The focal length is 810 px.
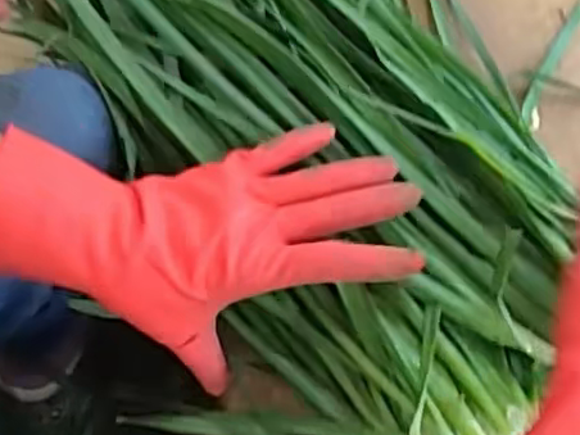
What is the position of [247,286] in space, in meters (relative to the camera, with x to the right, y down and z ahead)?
(-0.020, 0.032, 0.381)

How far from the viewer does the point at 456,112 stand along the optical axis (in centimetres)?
45.0

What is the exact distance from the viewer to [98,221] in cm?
36.1

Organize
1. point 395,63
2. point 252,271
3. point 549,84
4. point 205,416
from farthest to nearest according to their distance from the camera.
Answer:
point 549,84 > point 395,63 > point 205,416 > point 252,271

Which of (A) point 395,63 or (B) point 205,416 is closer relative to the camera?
(B) point 205,416

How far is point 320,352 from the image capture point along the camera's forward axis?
40.4 centimetres

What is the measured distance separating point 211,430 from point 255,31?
220mm

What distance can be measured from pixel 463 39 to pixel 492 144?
13.7 centimetres

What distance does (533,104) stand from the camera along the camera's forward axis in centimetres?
52.8

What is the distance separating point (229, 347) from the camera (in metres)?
0.44

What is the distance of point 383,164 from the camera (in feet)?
1.32

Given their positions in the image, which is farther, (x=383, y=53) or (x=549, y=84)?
(x=549, y=84)

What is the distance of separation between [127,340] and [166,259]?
447 mm

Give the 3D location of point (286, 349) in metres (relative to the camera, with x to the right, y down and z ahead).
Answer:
(-0.002, 0.066, 0.409)

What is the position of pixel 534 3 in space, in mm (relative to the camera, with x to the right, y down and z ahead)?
(172, -151, 563)

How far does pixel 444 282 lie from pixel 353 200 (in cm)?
6.0

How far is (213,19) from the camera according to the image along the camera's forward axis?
0.46 meters

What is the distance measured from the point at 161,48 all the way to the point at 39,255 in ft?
0.53

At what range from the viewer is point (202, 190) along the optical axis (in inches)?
15.46

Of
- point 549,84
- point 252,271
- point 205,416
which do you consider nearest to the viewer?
point 252,271

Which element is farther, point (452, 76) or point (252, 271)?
point (452, 76)

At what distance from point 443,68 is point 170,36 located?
16.2 cm

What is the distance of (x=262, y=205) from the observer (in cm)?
38.8
